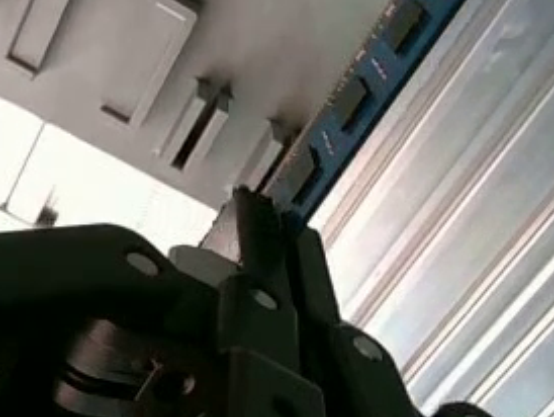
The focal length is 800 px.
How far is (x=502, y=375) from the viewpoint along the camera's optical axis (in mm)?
419

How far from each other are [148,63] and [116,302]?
0.237 metres

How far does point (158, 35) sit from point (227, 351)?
0.243 metres

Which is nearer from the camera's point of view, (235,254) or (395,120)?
(235,254)

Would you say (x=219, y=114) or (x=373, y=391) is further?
(x=219, y=114)

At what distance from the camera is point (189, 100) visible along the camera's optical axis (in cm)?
33.3

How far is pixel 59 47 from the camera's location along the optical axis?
33.6 cm

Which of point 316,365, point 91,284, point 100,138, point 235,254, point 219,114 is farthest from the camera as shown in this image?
point 100,138

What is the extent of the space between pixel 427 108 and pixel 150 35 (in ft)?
0.401

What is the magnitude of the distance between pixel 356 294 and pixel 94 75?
162 millimetres

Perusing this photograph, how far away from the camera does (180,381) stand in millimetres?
110

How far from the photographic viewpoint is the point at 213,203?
1.207 ft

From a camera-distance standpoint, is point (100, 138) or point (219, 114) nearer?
point (219, 114)

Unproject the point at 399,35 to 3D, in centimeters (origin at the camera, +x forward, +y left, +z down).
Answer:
(16.4, -2.3, -3.3)

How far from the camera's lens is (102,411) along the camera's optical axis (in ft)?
0.354

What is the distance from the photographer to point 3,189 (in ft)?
1.207

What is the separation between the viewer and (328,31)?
339 mm

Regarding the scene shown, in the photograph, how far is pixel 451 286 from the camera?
39.6 cm

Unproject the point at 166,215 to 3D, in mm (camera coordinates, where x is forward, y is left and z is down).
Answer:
(376, 52, 4)

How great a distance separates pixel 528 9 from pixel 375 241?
0.118 metres

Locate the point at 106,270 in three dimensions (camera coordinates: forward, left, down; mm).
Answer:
(110, 24, 9)

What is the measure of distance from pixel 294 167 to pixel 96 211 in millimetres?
219

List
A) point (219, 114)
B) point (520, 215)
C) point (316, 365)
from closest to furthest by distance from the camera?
point (316, 365), point (219, 114), point (520, 215)
